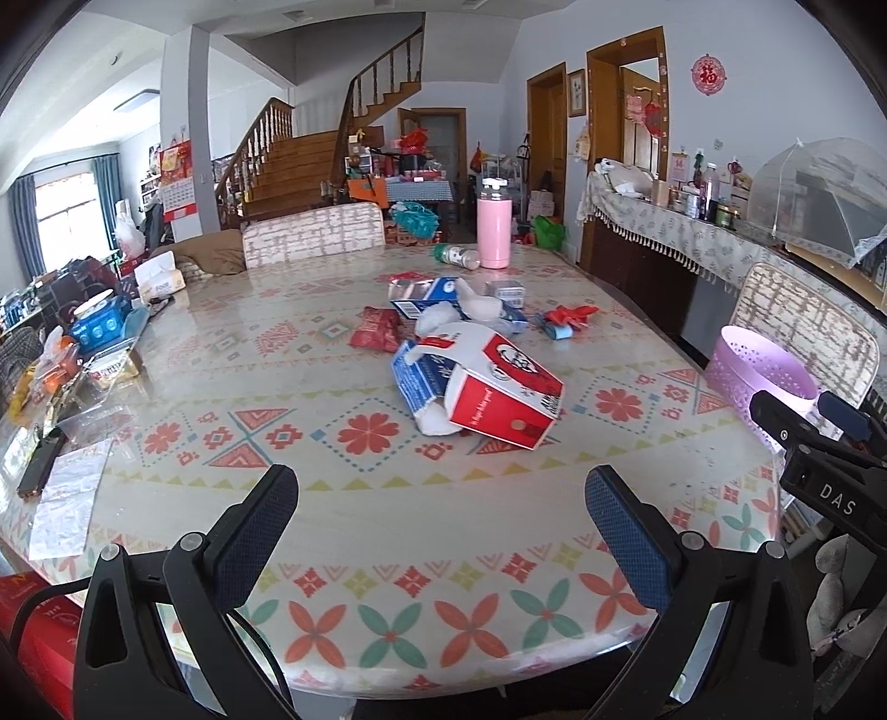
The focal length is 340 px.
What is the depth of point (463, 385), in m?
0.255
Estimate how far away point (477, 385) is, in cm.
25.1
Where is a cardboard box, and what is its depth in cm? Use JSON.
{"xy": [497, 393], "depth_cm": 24.9}
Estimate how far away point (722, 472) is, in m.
0.225
